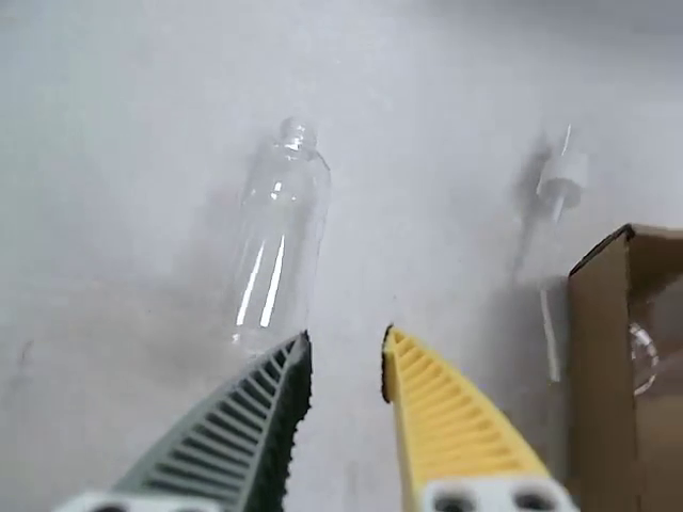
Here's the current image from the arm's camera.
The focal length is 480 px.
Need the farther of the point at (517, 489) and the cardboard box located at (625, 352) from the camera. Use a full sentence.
Between the point at (517, 489) and the cardboard box located at (625, 352), the object deeper in the scene is the cardboard box located at (625, 352).
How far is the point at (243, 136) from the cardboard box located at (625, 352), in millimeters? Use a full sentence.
The distance of the point at (243, 136) from the cardboard box located at (625, 352) is about 210 mm.
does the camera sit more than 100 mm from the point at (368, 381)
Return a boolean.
True
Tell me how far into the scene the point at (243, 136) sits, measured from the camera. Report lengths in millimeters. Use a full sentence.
By my estimate, the point at (243, 136) is 268 mm from the camera.
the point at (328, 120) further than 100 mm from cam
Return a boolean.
True
